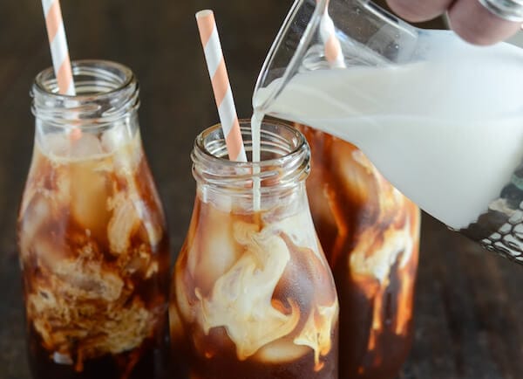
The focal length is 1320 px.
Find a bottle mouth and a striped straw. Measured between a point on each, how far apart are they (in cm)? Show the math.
Bottle mouth: pixel (242, 174), depth ≈ 47.4 cm
Striped straw: pixel (220, 83), depth ≈ 48.8 cm
Difference in the image plane ≈ 3.5 cm
Depth difference = 48.8 - 47.4 = 1.4 cm
Distance = √(difference in the image plane² + depth difference²) = √(3.5² + 1.4²) = 3.8 cm
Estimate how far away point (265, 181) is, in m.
0.48
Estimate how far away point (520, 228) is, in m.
0.47
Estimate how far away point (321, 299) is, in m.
0.49
